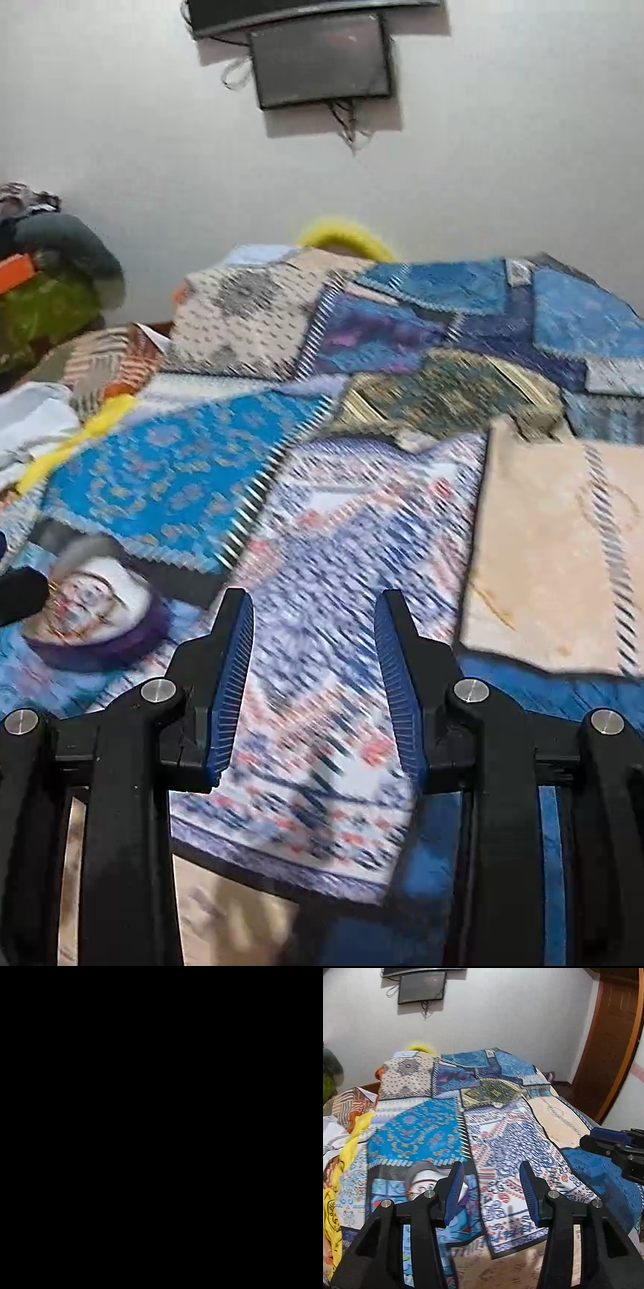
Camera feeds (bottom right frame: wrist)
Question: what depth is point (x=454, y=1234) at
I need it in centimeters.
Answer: around 17.2 cm

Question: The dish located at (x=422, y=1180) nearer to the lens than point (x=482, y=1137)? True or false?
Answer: true

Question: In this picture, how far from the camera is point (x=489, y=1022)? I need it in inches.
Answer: around 47.5 in

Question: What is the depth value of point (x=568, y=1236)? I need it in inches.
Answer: around 1.8 in

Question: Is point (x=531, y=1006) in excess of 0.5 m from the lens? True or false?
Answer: true

